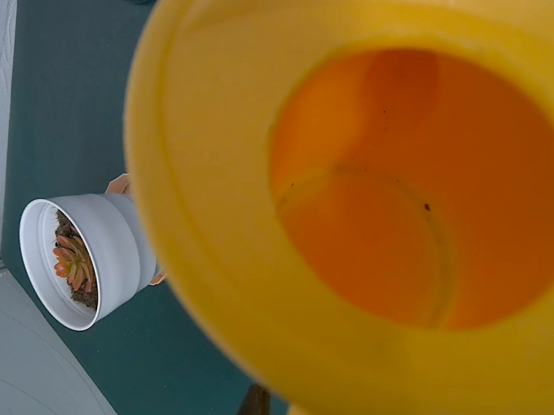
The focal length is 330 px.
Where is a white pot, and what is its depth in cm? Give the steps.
Pixel: (102, 216)
Opposite edges: (64, 196), (110, 312)
Apparent size = √((110 - 64)² + (312 - 196)²) = 125 px
True size ≈ 11.3 cm
Distance = focal length × true size / apparent size = 330 × 11.3 / 125 = 29.8 cm
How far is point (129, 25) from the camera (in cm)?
37.8
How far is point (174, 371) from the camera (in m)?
0.483
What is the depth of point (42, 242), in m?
0.366
